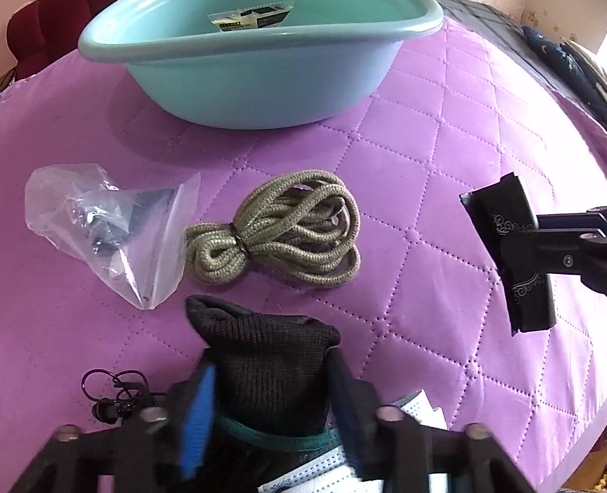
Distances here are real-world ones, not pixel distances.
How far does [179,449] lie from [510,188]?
164 mm

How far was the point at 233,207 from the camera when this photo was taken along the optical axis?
0.178 meters

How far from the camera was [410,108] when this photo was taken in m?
0.225

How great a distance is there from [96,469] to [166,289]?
0.251 ft

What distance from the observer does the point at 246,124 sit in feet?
0.612

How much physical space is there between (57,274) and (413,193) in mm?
242

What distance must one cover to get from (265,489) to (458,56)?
1.401 feet

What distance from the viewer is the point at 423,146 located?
20.5cm

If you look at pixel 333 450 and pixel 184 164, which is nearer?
pixel 333 450

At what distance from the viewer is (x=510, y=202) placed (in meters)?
0.119

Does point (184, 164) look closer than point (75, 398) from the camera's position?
No

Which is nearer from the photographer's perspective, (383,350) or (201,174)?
(383,350)

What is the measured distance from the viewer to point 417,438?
0.063m

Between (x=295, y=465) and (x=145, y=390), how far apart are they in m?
0.078

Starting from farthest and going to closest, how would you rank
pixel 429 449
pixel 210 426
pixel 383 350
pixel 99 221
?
pixel 383 350, pixel 99 221, pixel 210 426, pixel 429 449

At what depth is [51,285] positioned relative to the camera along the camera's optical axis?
0.146 metres

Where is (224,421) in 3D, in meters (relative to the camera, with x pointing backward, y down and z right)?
(-0.091, 0.061, -0.027)

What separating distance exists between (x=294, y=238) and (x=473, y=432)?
4.43 inches

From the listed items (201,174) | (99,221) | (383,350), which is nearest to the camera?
(99,221)

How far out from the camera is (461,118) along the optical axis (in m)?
0.223

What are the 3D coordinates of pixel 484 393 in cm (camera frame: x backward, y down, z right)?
(-13.3, 7.8, 10.5)

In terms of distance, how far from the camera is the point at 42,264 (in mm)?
152

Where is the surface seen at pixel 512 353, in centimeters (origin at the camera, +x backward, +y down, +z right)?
(-14.3, 5.9, 12.9)
